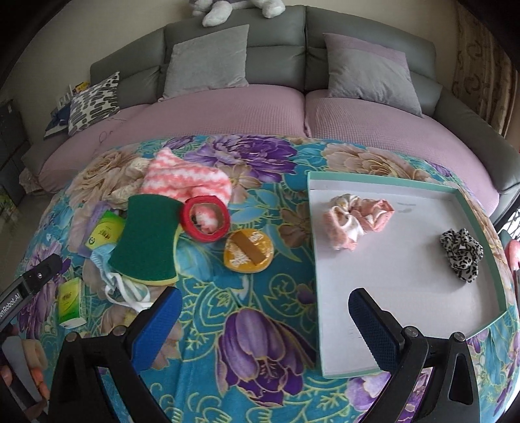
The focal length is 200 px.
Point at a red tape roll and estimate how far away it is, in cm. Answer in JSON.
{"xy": [188, 226], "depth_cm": 19.4}
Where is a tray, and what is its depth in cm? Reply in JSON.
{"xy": [401, 265], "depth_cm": 18.8}
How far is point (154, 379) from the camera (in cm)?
13.1
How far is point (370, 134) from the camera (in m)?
0.399
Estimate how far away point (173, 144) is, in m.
0.374
